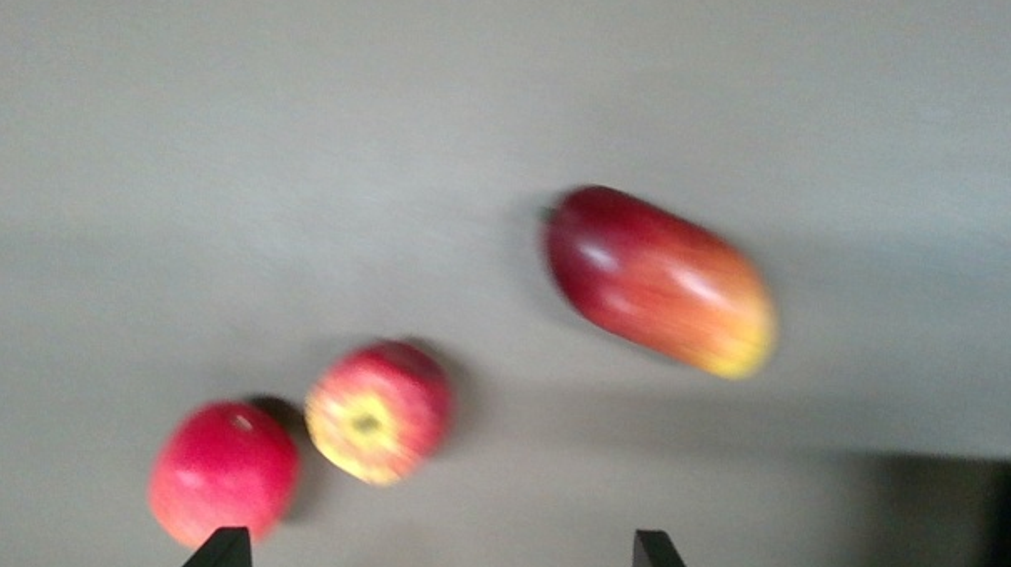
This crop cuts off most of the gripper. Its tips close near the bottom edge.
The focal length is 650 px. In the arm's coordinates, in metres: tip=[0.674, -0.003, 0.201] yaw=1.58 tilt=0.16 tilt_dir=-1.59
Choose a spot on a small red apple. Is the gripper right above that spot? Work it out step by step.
Small red apple: pixel (227, 469)
Spot straight below the gripper: (520, 399)
Error right in the picture: about -0.142 m
Error up in the picture: about -0.026 m
Picture right, in the arm's axes = (cos(yaw), sin(yaw)) = (cos(1.58), sin(1.58)) = (-0.009, 1.000)
Picture up, in the arm's axes = (-sin(yaw), cos(yaw)) = (-1.000, -0.009)
Move = error right * picture right + error up * picture up = -0.142 * (-0.009, 1.000) + (-0.026) * (-1.000, -0.009) = (0.027, -0.142) m
Target = tip + move = (0.674, -0.003) + (0.027, -0.142) = (0.701, -0.145) m
Length of the move = sqrt(0.027^2 + (-0.142)^2) = 0.145 m
Lined up (within 0.02 m)? 0.145 >= 0.02, so no
